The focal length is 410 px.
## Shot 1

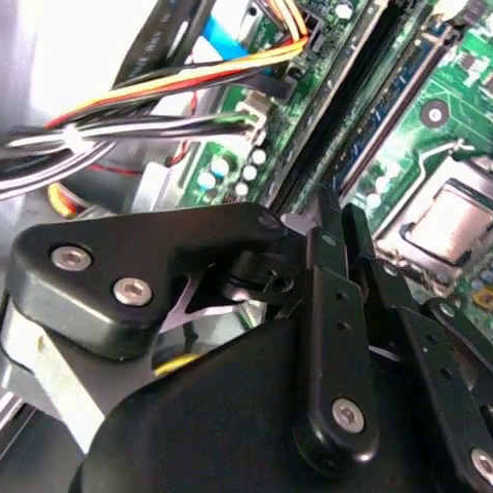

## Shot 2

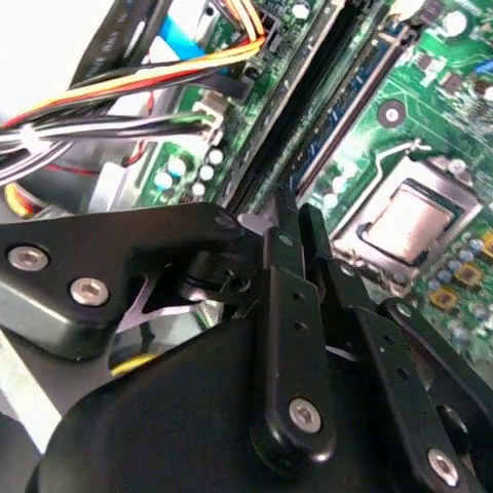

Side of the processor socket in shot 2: right.
